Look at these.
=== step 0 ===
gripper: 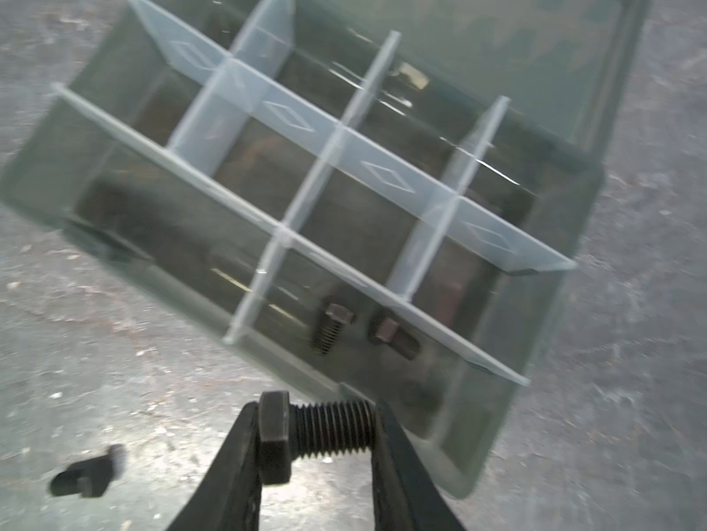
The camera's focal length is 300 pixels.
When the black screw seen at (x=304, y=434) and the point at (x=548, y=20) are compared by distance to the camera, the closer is the black screw seen at (x=304, y=434).
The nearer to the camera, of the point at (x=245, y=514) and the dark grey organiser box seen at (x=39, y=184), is the point at (x=245, y=514).
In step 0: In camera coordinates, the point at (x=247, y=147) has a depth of 8in.
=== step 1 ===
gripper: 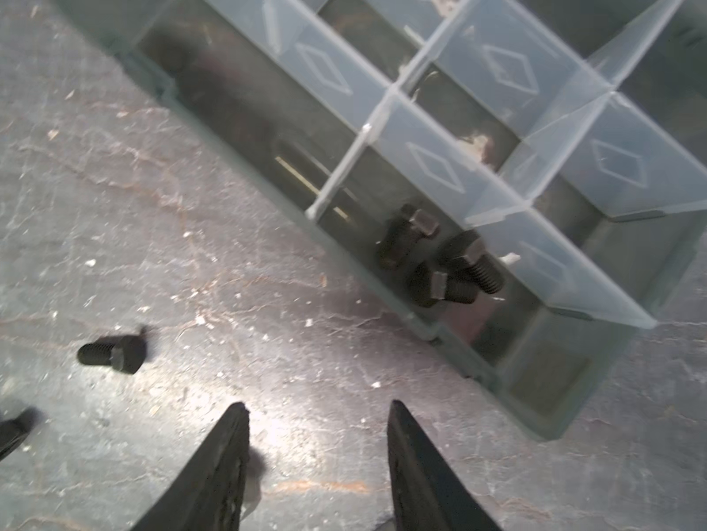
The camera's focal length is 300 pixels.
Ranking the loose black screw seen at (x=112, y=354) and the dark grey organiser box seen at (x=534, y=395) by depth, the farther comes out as the dark grey organiser box.
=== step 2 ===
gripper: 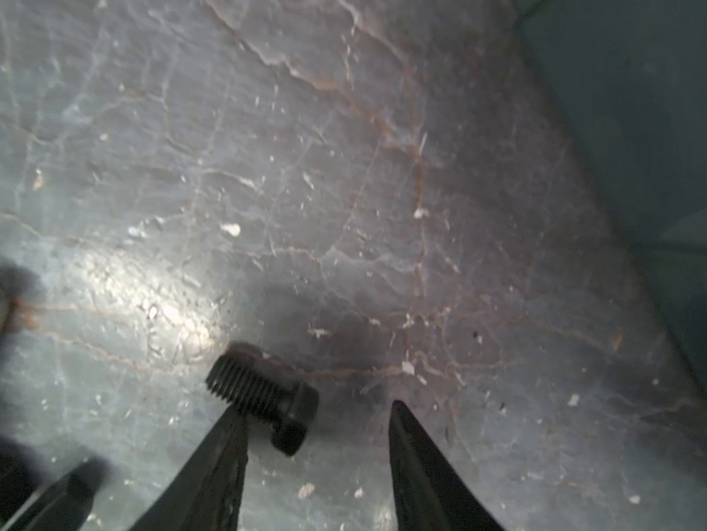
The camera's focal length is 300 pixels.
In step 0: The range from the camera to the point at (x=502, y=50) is 10in.
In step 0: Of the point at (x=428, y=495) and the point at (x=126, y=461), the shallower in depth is the point at (x=428, y=495).
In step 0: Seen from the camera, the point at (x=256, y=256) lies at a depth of 8in.
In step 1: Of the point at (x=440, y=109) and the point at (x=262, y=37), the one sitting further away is the point at (x=440, y=109).
